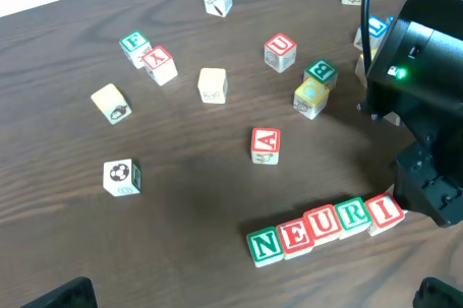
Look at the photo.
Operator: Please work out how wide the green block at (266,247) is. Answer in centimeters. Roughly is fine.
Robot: Approximately 3cm.
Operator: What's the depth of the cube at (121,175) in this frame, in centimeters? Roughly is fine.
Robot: 35cm or so.
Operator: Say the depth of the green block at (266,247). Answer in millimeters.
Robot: The green block at (266,247) sits about 315mm away.
